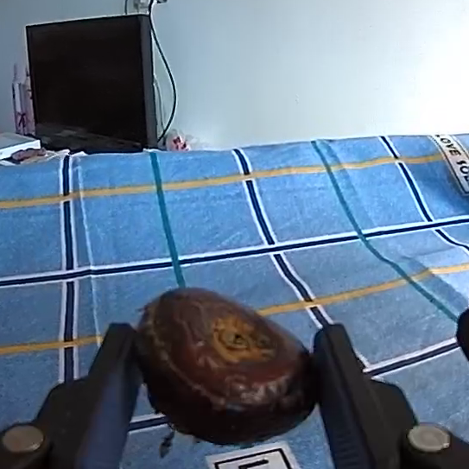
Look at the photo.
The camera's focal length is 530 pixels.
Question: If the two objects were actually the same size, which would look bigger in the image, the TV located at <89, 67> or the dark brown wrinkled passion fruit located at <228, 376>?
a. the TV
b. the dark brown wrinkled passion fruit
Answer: b. the dark brown wrinkled passion fruit

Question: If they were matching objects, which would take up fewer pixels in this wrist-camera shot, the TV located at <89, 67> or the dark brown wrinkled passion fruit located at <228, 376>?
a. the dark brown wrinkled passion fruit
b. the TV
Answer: b. the TV

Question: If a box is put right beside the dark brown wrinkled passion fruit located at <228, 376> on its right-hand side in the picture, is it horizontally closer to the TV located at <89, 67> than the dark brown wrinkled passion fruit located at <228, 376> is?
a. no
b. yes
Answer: a. no

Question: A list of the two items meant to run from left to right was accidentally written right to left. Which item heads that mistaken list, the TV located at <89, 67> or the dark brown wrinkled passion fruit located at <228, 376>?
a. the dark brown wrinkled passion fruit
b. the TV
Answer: a. the dark brown wrinkled passion fruit

